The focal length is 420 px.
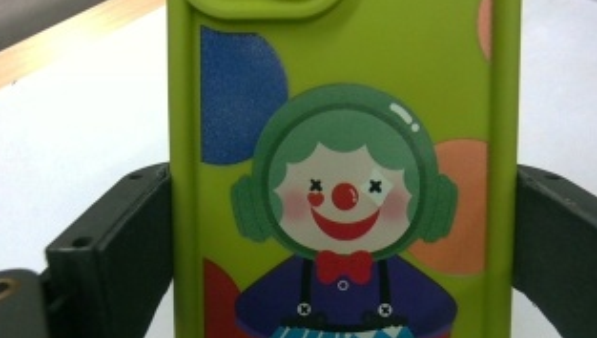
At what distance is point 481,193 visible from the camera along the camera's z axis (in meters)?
0.082

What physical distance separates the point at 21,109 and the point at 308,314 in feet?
0.949

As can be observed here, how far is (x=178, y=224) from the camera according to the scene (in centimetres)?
8.5

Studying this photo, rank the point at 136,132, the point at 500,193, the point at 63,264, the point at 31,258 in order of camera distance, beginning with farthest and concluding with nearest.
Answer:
the point at 136,132 > the point at 31,258 > the point at 500,193 > the point at 63,264

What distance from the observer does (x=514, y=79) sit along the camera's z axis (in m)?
0.080

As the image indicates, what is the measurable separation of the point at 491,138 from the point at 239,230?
2.11 inches

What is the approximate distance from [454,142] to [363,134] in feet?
0.060

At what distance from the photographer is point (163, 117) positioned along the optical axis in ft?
0.880

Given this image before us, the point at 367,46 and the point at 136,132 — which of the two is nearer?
the point at 367,46

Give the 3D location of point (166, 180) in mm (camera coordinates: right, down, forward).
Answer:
(-26, 2, 82)

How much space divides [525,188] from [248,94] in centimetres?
5.7

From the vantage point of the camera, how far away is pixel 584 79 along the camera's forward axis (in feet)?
0.807

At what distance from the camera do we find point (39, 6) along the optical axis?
1600 millimetres

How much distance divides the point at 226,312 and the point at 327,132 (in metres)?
0.042

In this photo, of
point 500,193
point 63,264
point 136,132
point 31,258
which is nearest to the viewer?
point 63,264

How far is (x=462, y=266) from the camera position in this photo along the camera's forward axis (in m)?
0.084

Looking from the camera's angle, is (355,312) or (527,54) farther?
(527,54)

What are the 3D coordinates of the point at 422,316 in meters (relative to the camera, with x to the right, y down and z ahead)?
(0.025, 0.030, 0.085)

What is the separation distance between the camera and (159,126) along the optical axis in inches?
10.37

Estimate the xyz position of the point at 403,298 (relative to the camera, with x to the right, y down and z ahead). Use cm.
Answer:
(2.1, 2.6, 8.5)

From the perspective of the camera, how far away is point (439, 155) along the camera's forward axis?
82mm

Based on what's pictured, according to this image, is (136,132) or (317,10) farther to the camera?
(136,132)
